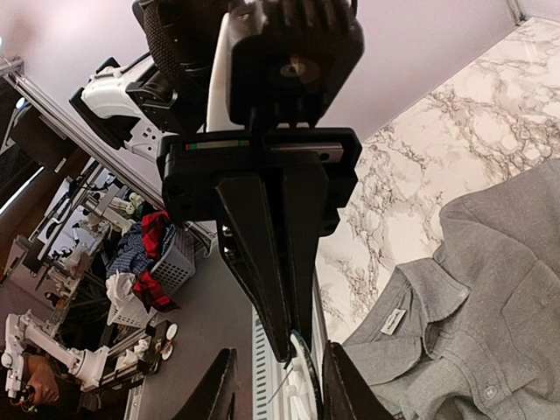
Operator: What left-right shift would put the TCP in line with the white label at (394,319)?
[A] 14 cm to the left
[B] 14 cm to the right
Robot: B
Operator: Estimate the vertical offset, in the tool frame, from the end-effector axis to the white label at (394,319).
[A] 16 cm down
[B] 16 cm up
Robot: A
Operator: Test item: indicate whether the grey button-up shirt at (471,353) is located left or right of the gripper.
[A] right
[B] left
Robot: A
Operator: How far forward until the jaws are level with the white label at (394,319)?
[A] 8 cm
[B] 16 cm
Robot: B
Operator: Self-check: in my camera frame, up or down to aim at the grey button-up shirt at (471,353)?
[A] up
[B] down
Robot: B
